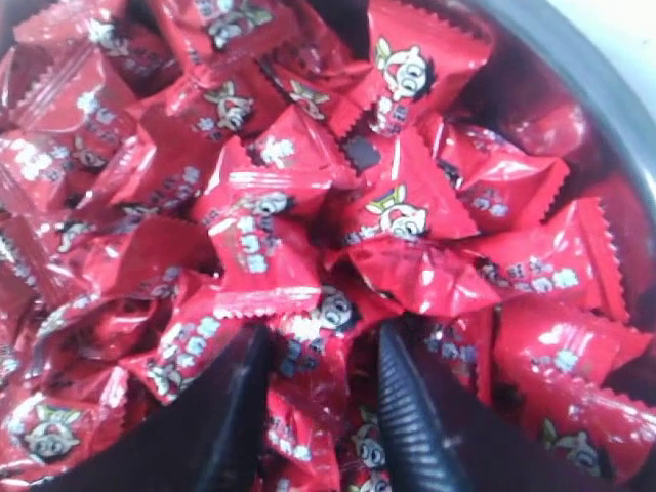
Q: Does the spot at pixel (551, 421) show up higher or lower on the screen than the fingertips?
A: Lower.
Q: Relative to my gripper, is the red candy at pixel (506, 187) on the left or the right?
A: Right.
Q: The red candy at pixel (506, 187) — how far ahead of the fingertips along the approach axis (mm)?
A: Approx. 16 millimeters.
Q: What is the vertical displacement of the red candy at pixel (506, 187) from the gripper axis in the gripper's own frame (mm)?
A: Up by 38 millimeters.
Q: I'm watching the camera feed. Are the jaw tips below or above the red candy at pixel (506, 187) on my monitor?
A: Below.
